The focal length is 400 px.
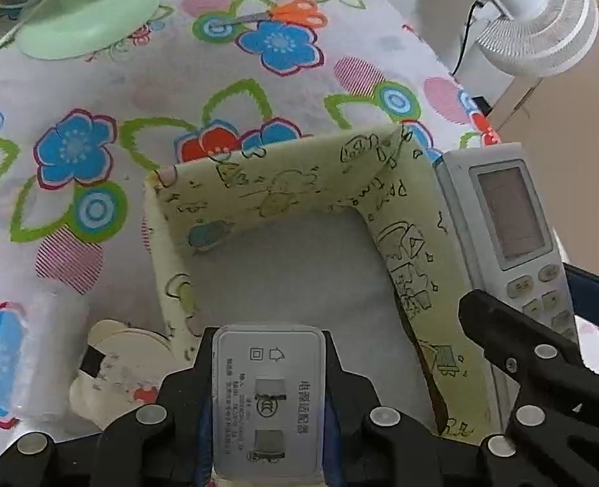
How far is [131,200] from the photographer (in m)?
0.273

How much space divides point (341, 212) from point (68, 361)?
0.213 metres

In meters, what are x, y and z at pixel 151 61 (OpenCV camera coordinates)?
(-0.137, -0.173, 0.325)

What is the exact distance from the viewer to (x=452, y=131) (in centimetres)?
35.7

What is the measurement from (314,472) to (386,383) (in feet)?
0.592

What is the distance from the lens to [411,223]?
22.7 centimetres

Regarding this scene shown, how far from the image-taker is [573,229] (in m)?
1.167

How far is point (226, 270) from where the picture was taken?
259mm

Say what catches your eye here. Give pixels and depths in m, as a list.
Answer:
- table [144,98]: 0.308 m
- white power adapter [267,403]: 0.085 m
- open yellow cartoon-print box [259,188]: 0.211 m

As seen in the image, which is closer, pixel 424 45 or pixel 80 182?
pixel 80 182

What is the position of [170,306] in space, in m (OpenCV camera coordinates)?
(-0.053, 0.027, 0.156)

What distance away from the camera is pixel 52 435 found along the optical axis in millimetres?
202

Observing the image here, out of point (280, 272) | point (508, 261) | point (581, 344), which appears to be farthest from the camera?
point (581, 344)

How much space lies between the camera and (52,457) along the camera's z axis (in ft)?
0.190

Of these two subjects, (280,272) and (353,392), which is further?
(280,272)

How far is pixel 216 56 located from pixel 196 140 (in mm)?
104

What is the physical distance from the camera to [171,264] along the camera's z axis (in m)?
0.167

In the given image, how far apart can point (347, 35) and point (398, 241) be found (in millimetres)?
261
